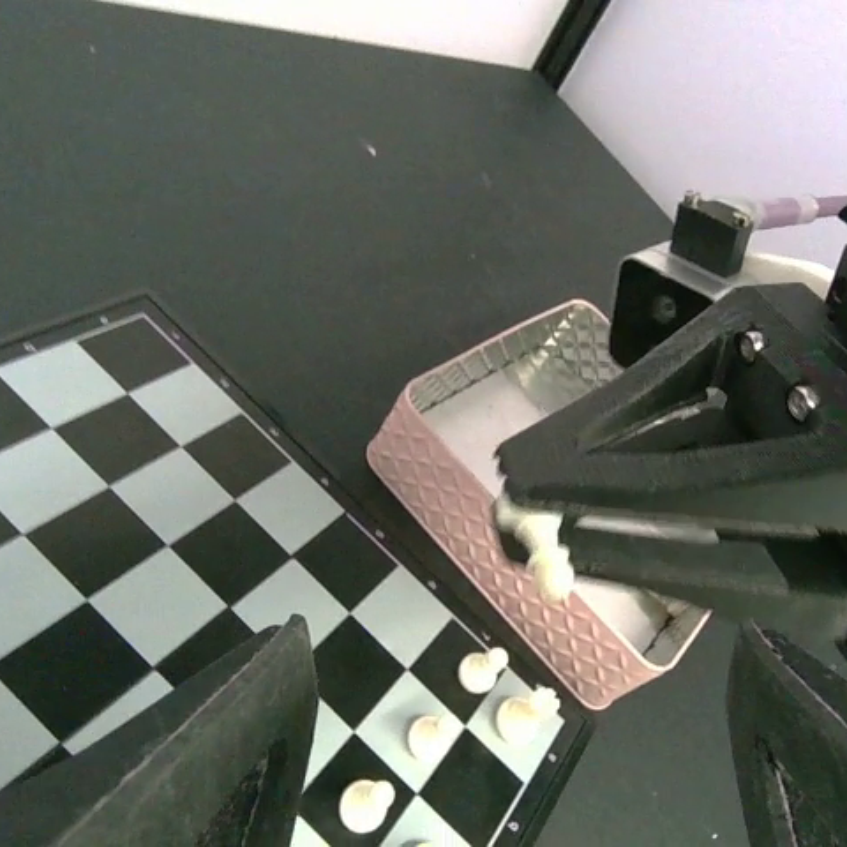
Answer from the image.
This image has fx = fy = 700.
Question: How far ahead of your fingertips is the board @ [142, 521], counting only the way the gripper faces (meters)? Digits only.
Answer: 0.139

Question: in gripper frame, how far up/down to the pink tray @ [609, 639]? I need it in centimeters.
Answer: down: 13.4

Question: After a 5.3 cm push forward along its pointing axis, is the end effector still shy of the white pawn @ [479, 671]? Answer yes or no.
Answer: Yes

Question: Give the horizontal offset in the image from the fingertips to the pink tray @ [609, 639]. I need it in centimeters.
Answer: right: 3.4

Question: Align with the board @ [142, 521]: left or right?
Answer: left

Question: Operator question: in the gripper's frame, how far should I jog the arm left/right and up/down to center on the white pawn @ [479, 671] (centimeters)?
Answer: left: 1.9, down: 13.3

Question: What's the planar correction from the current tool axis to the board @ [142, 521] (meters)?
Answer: left: 0.142, down: 0.069

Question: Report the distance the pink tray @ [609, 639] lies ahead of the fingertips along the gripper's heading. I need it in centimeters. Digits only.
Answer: 15.1

